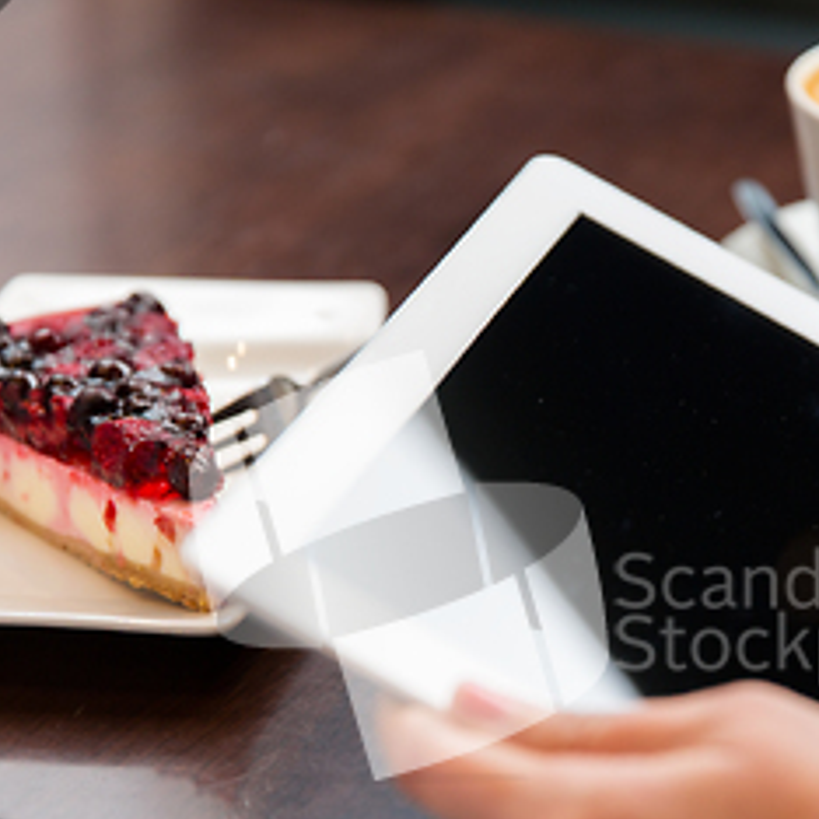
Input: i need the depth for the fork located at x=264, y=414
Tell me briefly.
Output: Roughly 71.4cm.
